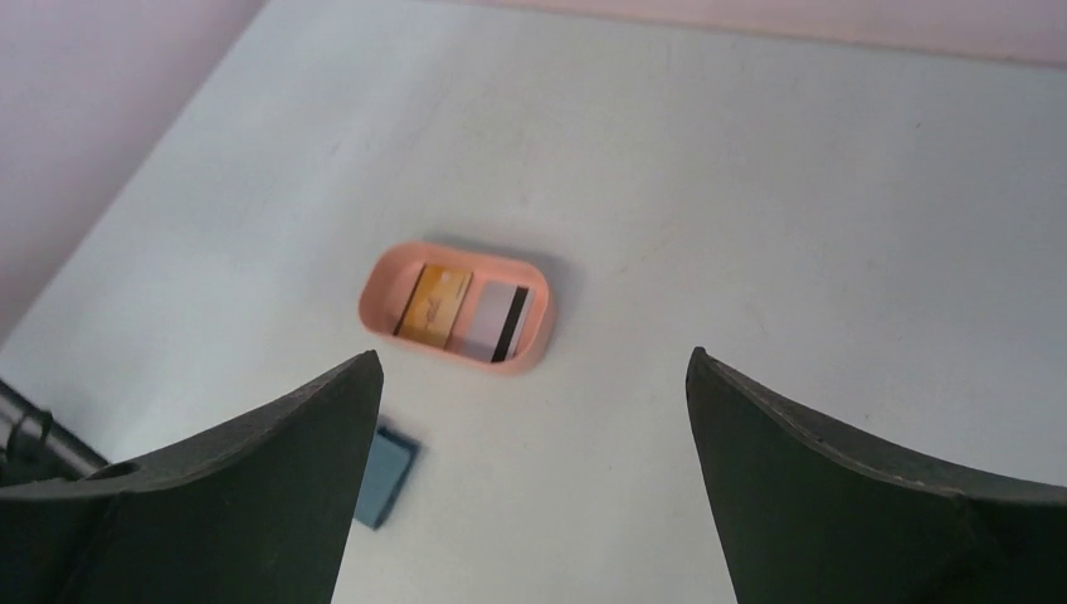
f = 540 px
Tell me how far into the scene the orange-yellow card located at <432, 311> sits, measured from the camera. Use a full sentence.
The distance between the lens and the orange-yellow card located at <432, 311> is 540 millimetres.
